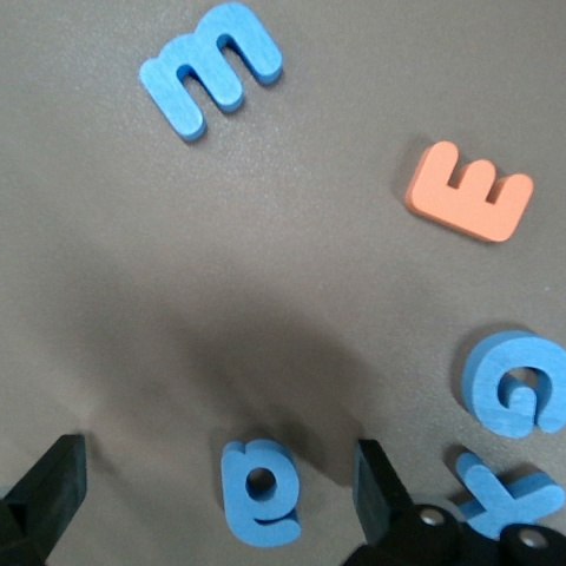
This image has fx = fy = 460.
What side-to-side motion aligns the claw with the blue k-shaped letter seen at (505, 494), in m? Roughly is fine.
Right 0.09 m
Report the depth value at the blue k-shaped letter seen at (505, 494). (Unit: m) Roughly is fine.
0.14 m
